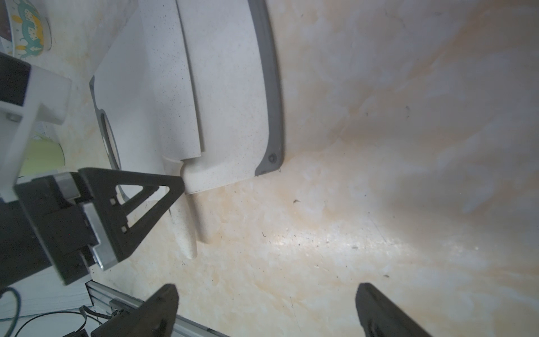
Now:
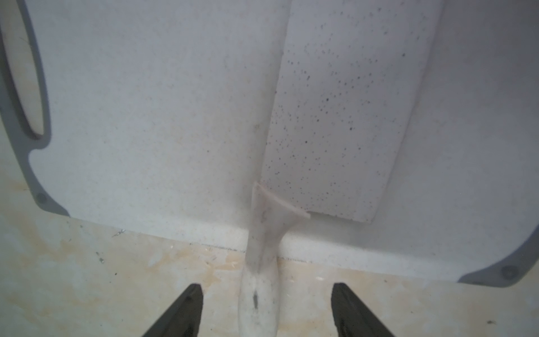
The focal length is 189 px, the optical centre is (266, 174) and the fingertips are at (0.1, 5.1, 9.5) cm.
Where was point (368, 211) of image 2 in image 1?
[201, 149]
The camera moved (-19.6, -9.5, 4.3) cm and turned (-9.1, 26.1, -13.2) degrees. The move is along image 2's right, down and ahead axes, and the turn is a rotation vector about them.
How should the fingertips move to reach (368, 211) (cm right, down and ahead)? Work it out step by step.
In image 1: (201, 149)
Lens distortion: small
With the camera's turn undone = (201, 149) rotated by (9.1, -26.1, 13.2) degrees = (86, 70)
Parallax in x = 86 - 368 = -282 px
Pixels from centre = 86 - 266 = -180 px
Depth = (focal length * move right - pixels from centre * move ahead) / parallax = (189 * (-19.6) - (-180) * 4.3) / (-282) = (-3704.4 - (-774)) / (-282) = -2930.4 / (-282) = 10.4 cm
Right of the camera = (x - centre x) * depth / focal length = (368 - 266) * 10.4 / 189 = 5.6 cm
Down from the camera = (y - centre y) * depth / focal length = (211 - 174) * 10.4 / 189 = 2.0 cm
Offset = (right, down, depth) - fingertips = (5.6, 2.0, 10.4) - (0.1, 5.1, 9.5) = (5.5, -3.1, 0.9) cm
Would closing now pinch that exact spot? no
